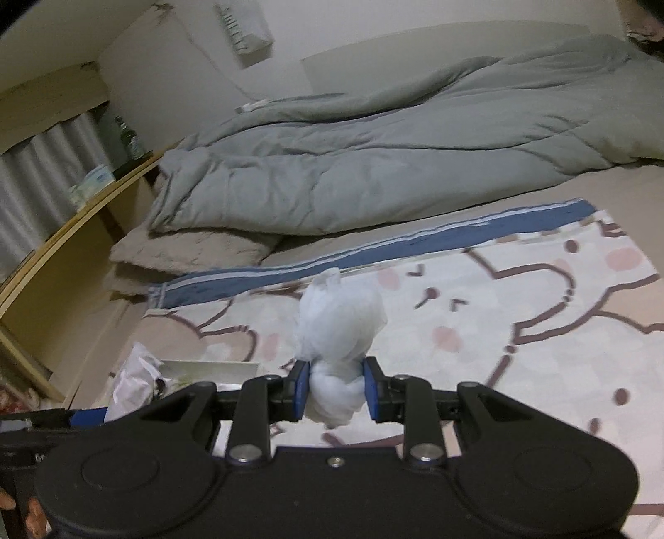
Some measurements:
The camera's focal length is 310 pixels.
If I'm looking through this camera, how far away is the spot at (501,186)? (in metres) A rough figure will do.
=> 0.54 m.
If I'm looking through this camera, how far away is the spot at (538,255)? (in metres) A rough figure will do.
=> 0.39 m.
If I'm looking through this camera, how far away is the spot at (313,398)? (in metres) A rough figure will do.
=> 0.13 m.
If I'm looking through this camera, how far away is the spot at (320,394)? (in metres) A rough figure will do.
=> 0.13 m.
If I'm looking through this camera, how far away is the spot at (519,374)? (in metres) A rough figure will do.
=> 0.29 m.
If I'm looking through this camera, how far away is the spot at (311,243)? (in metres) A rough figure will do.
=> 0.69 m.
